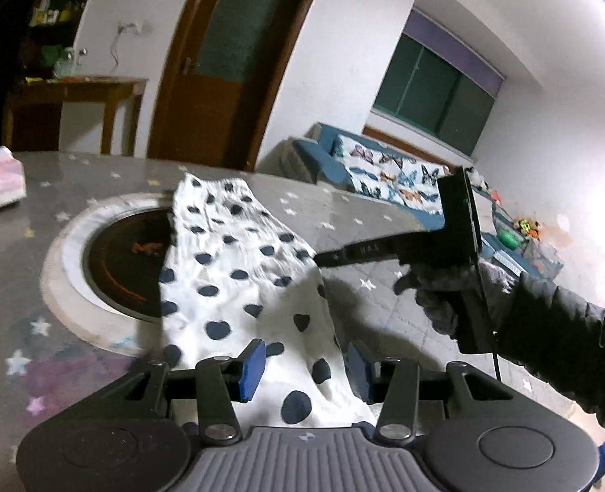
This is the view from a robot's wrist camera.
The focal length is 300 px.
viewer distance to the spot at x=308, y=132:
221.2 centimeters
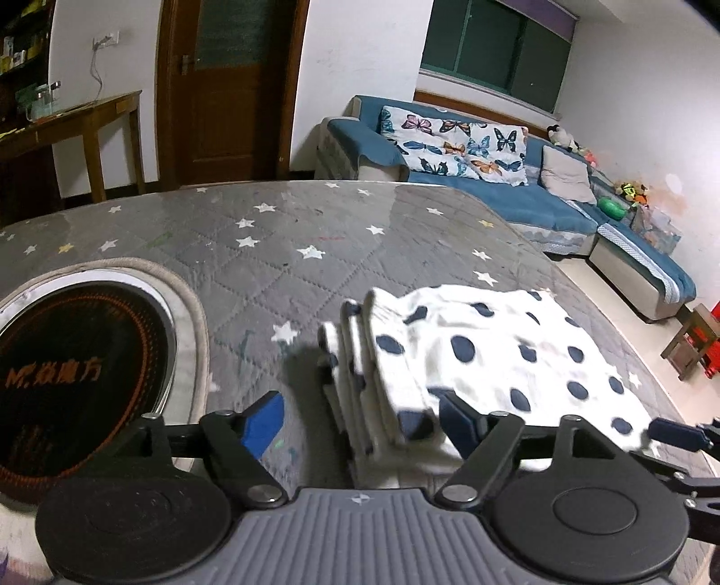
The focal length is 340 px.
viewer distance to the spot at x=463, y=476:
6.4 centimeters
